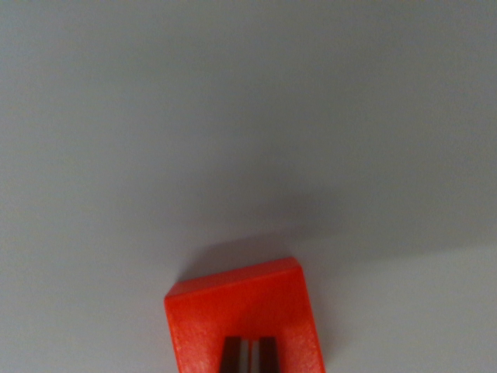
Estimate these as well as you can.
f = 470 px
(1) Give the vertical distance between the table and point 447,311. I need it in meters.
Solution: 0.000
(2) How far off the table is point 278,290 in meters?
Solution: 0.017
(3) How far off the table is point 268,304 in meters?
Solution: 0.018
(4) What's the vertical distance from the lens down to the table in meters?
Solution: 0.166
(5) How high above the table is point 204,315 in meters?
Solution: 0.018
